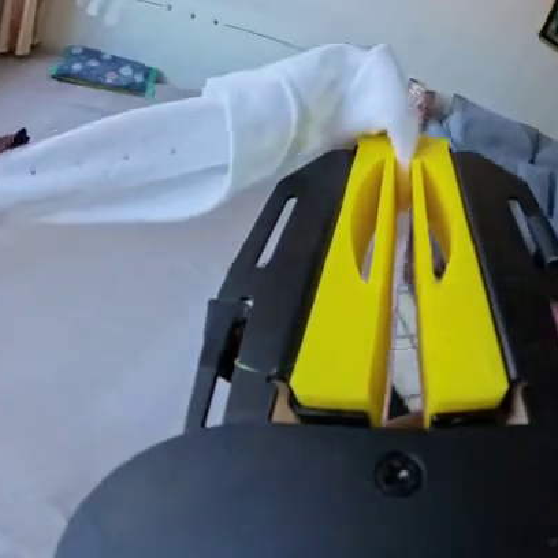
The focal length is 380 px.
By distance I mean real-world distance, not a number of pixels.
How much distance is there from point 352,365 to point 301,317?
0.01 metres

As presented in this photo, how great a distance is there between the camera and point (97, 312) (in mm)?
896

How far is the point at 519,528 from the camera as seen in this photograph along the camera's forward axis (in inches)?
1.58

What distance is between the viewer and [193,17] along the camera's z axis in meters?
1.88

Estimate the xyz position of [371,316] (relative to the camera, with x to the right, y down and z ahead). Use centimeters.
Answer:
(1.7, 0.8, 7.4)

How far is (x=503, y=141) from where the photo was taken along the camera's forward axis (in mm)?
2244

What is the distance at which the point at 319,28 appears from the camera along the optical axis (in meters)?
1.97

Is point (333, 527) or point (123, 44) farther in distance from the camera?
point (123, 44)

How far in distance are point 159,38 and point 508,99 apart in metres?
2.45

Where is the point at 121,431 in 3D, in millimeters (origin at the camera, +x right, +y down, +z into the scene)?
(-310, 290, 713)

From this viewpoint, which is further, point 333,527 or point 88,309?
point 88,309

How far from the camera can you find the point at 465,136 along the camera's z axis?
85.60 inches

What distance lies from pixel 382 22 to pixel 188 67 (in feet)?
3.99

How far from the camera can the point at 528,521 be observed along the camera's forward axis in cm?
4.0

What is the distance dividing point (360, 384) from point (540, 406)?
0.102 feet

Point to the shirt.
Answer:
(25, 285)

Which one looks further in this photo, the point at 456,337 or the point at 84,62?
the point at 84,62

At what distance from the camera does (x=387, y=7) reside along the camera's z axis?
1878 millimetres
